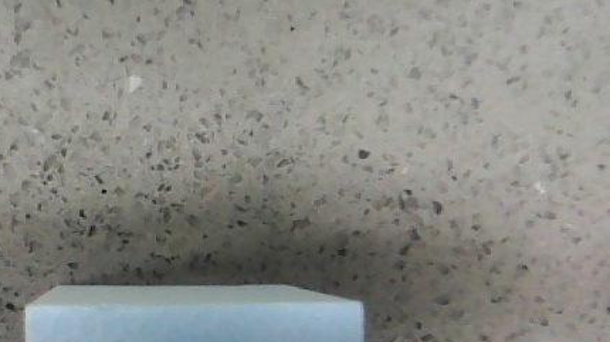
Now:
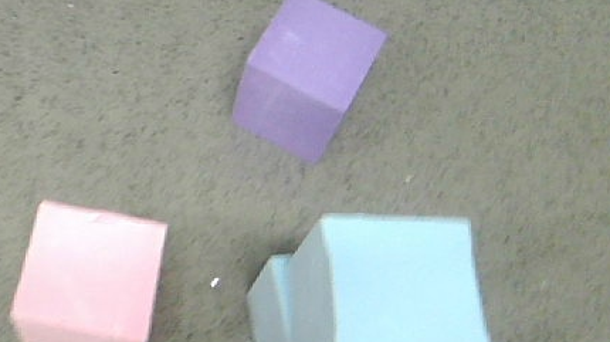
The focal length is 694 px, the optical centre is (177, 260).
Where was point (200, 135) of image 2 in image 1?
out of view
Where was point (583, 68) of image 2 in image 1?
out of view
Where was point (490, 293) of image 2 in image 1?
out of view
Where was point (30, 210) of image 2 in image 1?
out of view
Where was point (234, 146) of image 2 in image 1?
out of view
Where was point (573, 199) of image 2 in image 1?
out of view
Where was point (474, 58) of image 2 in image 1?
out of view
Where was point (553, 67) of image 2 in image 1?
out of view
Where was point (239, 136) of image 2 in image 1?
out of view
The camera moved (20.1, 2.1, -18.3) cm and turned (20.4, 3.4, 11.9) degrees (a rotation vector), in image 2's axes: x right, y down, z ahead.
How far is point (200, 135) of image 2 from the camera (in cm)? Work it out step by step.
Match in image 1: out of view, so can't triangulate
Depth ≈ 42.1 cm
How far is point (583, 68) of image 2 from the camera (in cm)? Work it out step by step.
Match in image 1: out of view, so can't triangulate
Depth ≈ 46.6 cm
